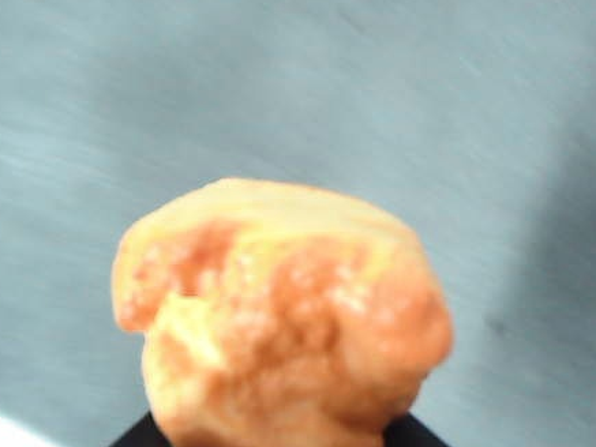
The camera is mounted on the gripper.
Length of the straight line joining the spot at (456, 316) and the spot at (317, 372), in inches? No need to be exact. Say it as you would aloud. Eight inches
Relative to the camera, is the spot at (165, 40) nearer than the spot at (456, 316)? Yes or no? No
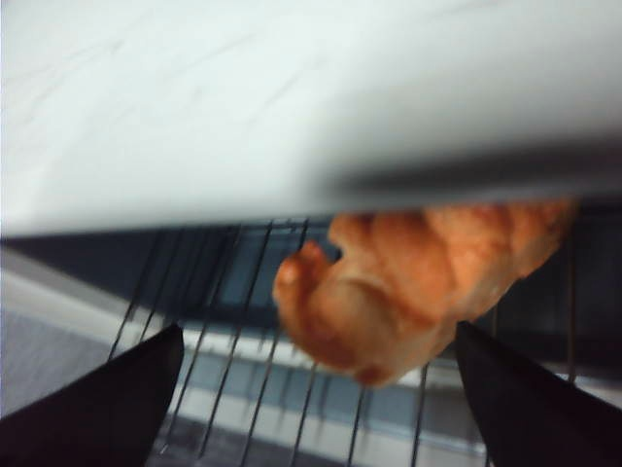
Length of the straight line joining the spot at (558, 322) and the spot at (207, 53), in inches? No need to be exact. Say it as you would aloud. Seven inches
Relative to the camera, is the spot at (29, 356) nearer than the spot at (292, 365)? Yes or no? No
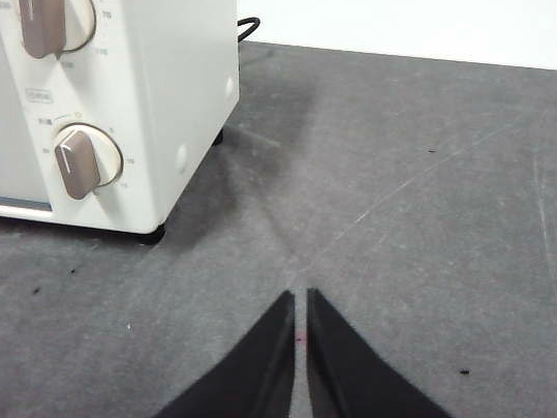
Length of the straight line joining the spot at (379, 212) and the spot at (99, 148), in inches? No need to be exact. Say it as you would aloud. Eight inches
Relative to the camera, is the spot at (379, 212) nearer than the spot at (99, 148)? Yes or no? No
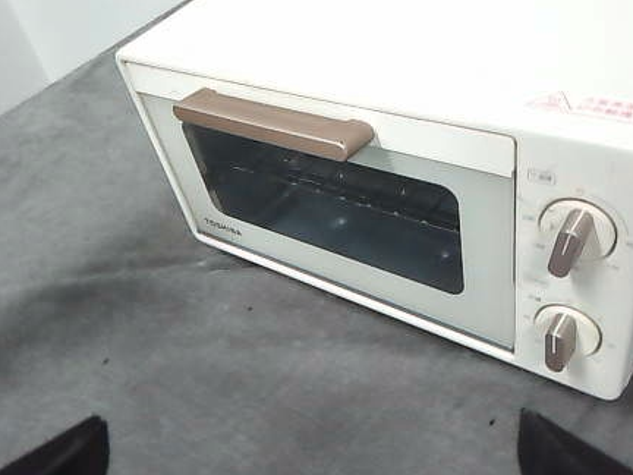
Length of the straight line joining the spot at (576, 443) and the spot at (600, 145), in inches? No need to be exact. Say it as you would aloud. Eight inches
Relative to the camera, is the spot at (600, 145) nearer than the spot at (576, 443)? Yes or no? No
